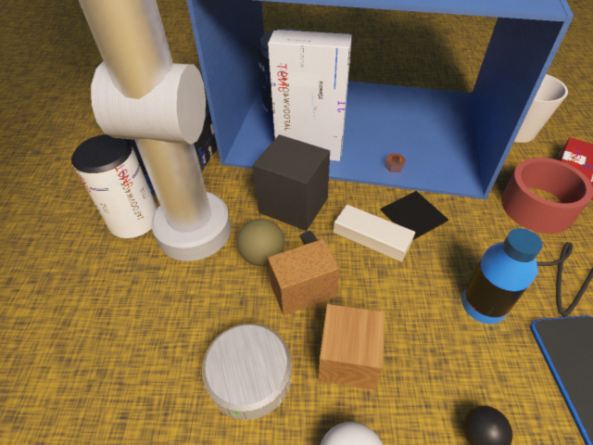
> Between the ball near (486, 426) and the can near (116, 184), what's the distance?
About 437mm.
> What is the distance between the camera and the ball near (486, 426)?
About 350mm.
> depth of point (400, 138)
About 653mm.
> Estimate the distance from the camera to point (495, 413).
About 358mm.
> Depth reading at the can near (116, 184)?
About 467mm.
> For this image, determine the depth of the block near (352, 347).
About 380mm.
